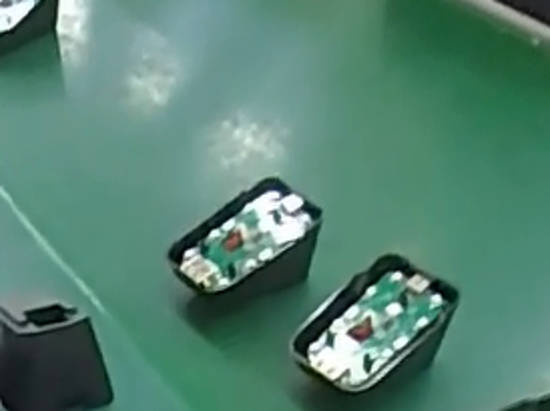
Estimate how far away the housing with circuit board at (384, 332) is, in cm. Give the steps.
Edge pixels: (318, 381), (440, 278)
Actual size ≈ 6.7 cm
Apparent size = √((440 − 318)² + (381 − 278)²) = 160 px
Focal length ≈ 1130 px
Depth = focal length × actual size ÷ apparent size = 1130 × 6.7 ÷ 160 = 47.3 cm
